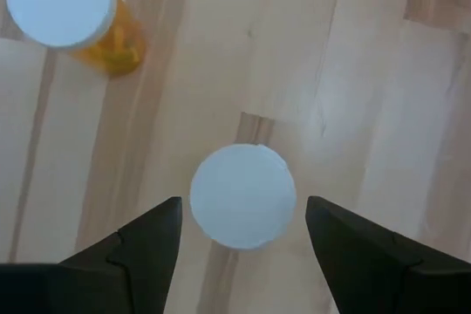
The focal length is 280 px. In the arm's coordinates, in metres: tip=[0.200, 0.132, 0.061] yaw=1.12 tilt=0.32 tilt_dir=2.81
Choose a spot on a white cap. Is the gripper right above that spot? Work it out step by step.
White cap: at (243, 194)
Where the gripper would land: (243, 201)
Error right in the image: about 0.000 m
Error up in the image: about 0.002 m
Image right, in the arm's axes = (cos(yaw), sin(yaw)) = (cos(1.12), sin(1.12)) = (0.436, 0.900)
Image up, in the arm's axes = (-sin(yaw), cos(yaw)) = (-0.900, 0.436)
Move = error right * image right + error up * image up = 0.000 * (0.436, 0.900) + 0.002 * (-0.900, 0.436) = (-0.002, 0.001) m
Target = tip + move = (0.200, 0.132) + (-0.002, 0.001) = (0.198, 0.133) m
Distance to move = sqrt((-0.002)^2 + 0.001^2) = 0.002 m
Lined up (within 0.02 m)? 0.002 < 0.02, so yes
